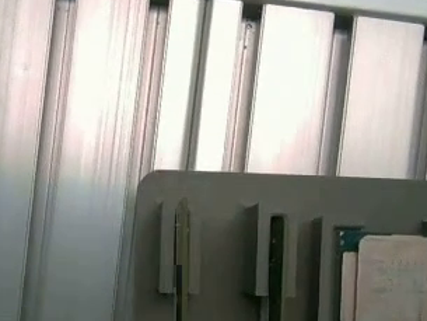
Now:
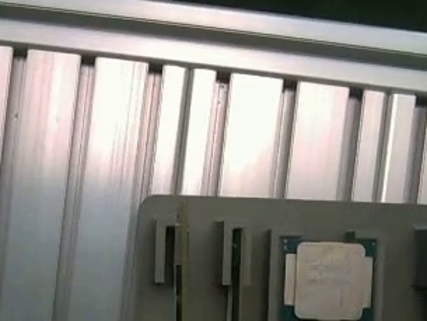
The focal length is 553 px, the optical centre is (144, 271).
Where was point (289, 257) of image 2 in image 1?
[347, 256]
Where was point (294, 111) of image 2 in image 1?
[349, 59]
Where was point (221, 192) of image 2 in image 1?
[251, 169]
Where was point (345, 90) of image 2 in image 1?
[418, 29]
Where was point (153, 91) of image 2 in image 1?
[156, 32]
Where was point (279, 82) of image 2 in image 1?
[328, 17]
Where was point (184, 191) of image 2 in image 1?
[198, 167]
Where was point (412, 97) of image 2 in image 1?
out of view
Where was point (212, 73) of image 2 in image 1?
[236, 5]
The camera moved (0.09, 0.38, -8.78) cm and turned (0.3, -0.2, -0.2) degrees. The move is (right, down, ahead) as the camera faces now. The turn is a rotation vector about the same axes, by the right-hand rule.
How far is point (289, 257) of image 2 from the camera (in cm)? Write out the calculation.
Same point in image 1: (347, 256)
Lens distortion: small
Corrected for the turn = (347, 256) rotated by (-0.3, 0.2, 0.2) degrees = (349, 260)
Parallax in x = 349 - 289 = 60 px
Pixels from centre = 349 - 144 = 205 px
Depth = (focal length * move right - pixels from centre * move ahead) / parallax = (553 * 0.09 - 205 * (-8.78)) / 60 = (49.77 - (-1799.9)) / 60 = 1849.67 / 60 = 30.8 cm
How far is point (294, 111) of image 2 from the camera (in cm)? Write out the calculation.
Same point in image 1: (349, 59)
Lens distortion: small
Corrected for the turn = (349, 59) rotated by (-0.3, 0.2, 0.2) degrees = (352, 63)
Parallax in x = 352 - 294 = 58 px
Pixels from centre = 352 - 144 = 208 px
Depth = (focal length * move right - pixels from centre * move ahead) / parallax = (553 * 0.09 - 208 * (-8.78)) / 58 = (49.77 - (-1826.24)) / 58 = 1876.01 / 58 = 32.3 cm
